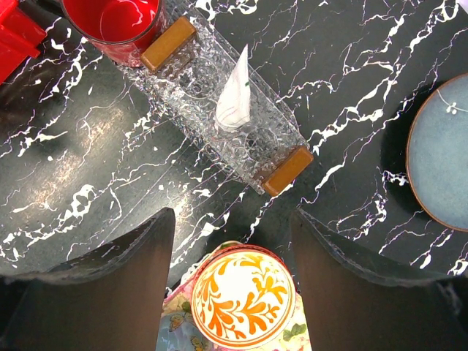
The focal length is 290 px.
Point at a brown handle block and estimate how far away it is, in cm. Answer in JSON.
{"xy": [183, 31], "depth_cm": 26.8}
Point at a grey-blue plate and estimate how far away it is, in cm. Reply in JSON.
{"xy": [437, 142], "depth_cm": 38.6}
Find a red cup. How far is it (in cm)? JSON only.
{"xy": [121, 27], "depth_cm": 32.8}
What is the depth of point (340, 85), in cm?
37.3
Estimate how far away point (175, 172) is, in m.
0.361
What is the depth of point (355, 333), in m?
0.071
